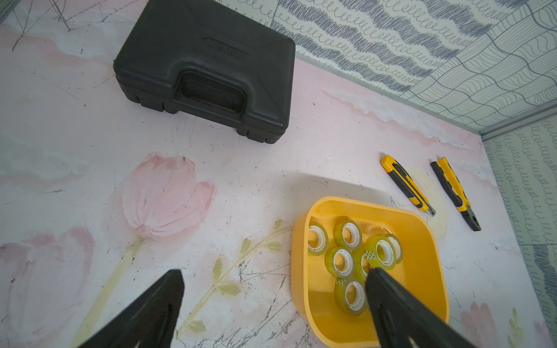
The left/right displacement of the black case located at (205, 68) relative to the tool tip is 10 centimeters to the left.
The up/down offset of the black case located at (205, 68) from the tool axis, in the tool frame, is 8 centimeters up.
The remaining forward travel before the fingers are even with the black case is 24 centimeters.
